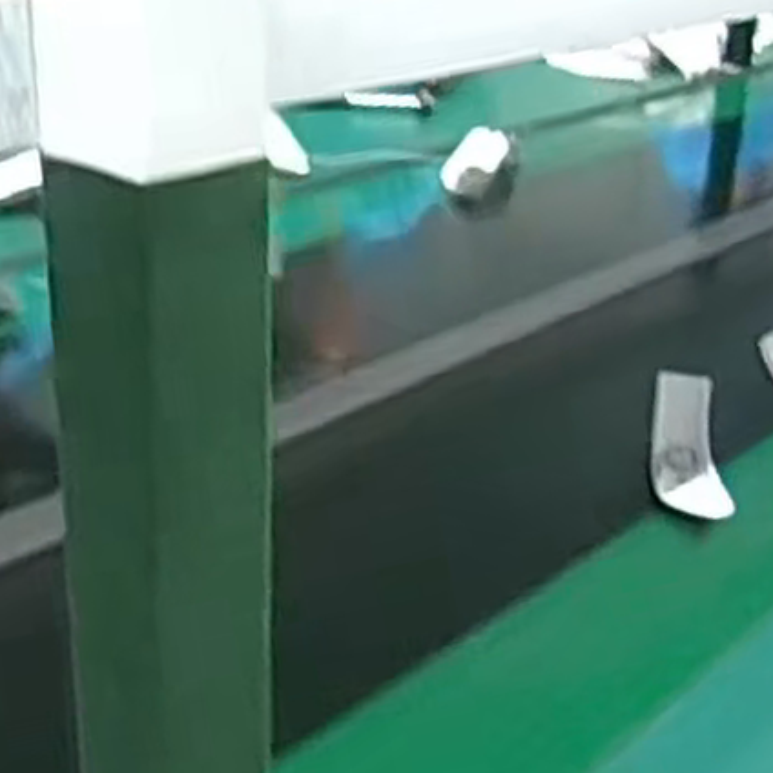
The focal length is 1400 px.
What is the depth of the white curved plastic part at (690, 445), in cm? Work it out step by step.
Opposite edges: (669, 370), (697, 518)
Actual size ≈ 11.7 cm
Size in pixels = √((697 - 669)² + (518 - 370)²) = 151 px
Depth = focal length × actual size / size in pixels = 1400 × 11.7 / 151 = 108.5 cm
